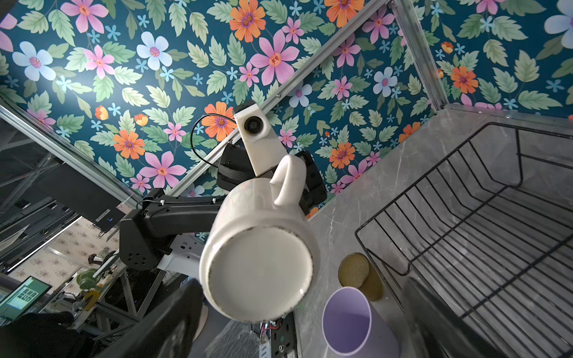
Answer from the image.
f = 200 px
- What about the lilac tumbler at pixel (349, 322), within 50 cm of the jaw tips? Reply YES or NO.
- YES
